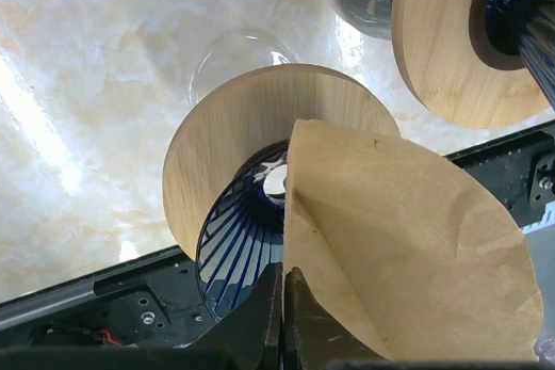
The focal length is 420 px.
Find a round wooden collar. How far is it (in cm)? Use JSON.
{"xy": [249, 114], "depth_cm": 17.3}
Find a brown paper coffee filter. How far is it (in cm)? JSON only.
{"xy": [406, 250], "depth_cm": 15.1}
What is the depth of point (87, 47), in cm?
27.1
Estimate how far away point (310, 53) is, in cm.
30.9
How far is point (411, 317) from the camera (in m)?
0.151
